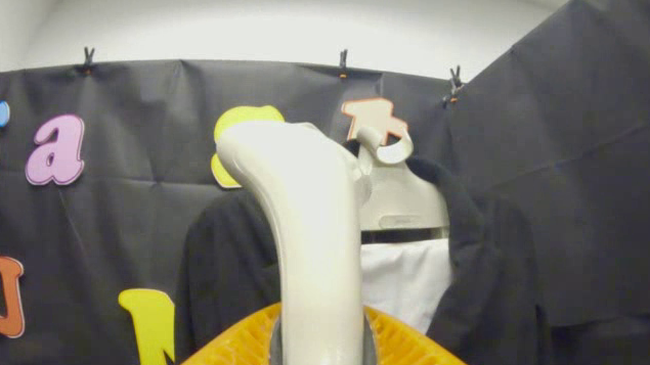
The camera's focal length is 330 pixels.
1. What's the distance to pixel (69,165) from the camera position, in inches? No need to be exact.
Maybe 25 in.
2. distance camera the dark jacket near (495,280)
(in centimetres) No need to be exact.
29 cm from the camera.
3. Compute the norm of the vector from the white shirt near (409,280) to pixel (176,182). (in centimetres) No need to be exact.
Approximately 62 cm.
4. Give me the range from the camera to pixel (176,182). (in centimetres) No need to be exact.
The depth is 72 cm.
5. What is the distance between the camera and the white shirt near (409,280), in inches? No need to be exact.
12 in, roughly.
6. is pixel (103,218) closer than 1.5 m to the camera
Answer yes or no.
Yes.
